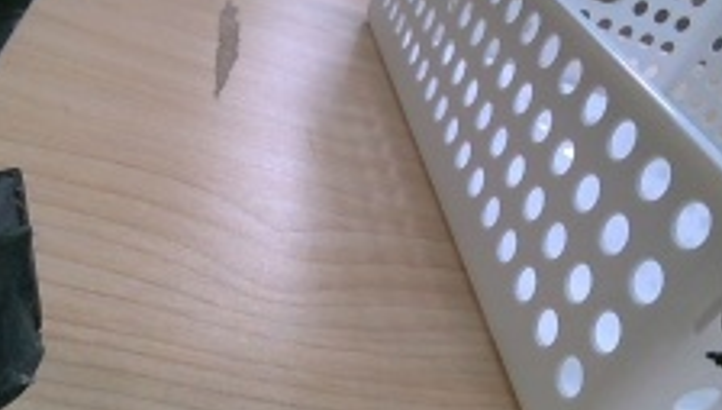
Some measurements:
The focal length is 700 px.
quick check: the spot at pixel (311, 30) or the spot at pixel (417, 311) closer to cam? The spot at pixel (417, 311)
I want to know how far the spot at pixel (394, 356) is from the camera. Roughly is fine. 18 cm
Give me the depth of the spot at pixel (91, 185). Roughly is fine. 19 cm
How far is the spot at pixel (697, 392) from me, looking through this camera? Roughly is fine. 15 cm
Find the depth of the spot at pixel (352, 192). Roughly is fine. 23 cm
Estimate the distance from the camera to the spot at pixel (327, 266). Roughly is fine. 20 cm
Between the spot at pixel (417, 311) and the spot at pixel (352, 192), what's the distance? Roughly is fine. 5 cm
